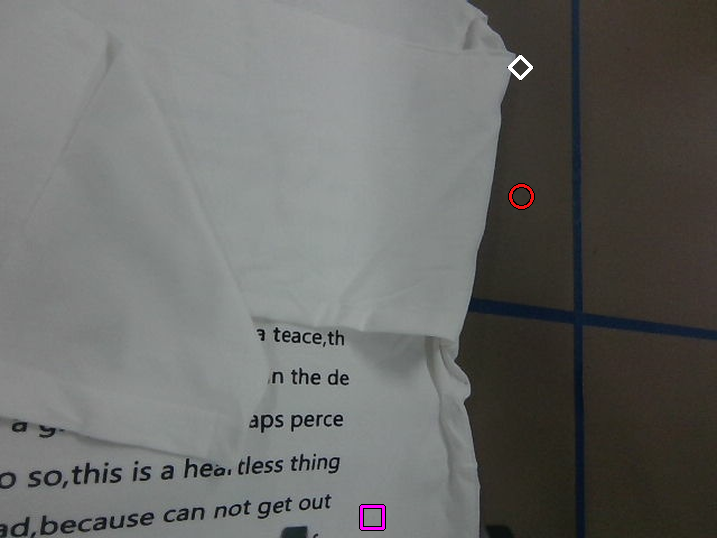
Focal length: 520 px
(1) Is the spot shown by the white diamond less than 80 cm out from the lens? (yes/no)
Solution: yes
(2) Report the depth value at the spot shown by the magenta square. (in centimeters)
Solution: 29.0 cm
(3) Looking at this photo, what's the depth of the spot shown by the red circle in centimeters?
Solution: 37.7 cm
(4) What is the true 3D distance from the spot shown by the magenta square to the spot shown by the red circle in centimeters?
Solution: 23.7 cm
